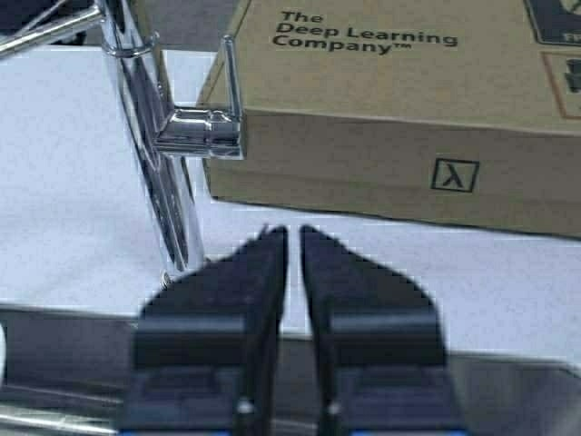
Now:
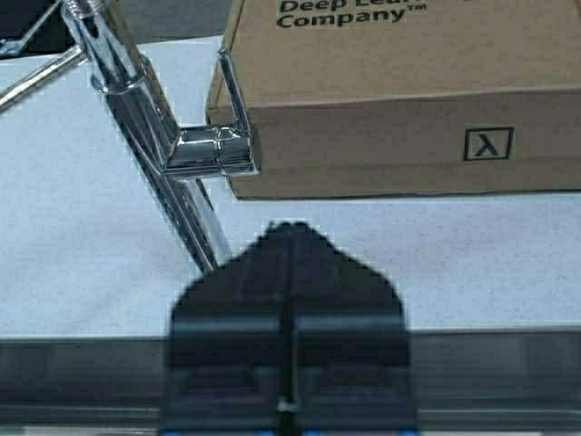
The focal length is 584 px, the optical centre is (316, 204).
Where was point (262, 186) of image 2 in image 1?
[239, 188]
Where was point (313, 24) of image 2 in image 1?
[306, 46]
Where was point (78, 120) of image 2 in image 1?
[66, 106]
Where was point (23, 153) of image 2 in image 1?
[6, 128]
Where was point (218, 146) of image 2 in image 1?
[209, 127]
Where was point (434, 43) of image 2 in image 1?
[417, 77]
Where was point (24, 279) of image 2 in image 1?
out of view
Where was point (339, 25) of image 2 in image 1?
[330, 51]
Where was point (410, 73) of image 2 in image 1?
[392, 99]
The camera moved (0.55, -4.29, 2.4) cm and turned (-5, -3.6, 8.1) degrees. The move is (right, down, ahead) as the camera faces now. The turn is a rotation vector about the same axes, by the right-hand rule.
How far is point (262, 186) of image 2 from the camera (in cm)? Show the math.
Match in image 1: (239, 188)
Lens distortion: small
With the camera's turn undone = (239, 188) rotated by (5, 3.6, -8.1) degrees = (271, 146)
Disparity in y = 146 − 186 = -40 px
Pixels from centre = 146 − 204 = -58 px
Depth = (focal length × move down − pixels from centre × move ahead) ÷ disparity = (584 × (-4.29) − (-58) × 2.4) ÷ (-40) = (-2505.36 − (-139.2)) ÷ (-40) = -2366.16 ÷ (-40) = 59.2 cm
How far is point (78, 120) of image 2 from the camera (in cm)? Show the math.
Match in image 1: (66, 106)
Lens distortion: small
With the camera's turn undone = (66, 106) rotated by (5, 3.6, -8.1) degrees = (90, 90)
Disparity in y = 90 − 120 = -30 px
Pixels from centre = 90 − 204 = -114 px
Depth = (focal length × move down − pixels from centre × move ahead) ÷ disparity = (584 × (-4.29) − (-114) × 2.4) ÷ (-30) = (-2505.36 − (-273.6)) ÷ (-30) = -2231.76 ÷ (-30) = 74.4 cm
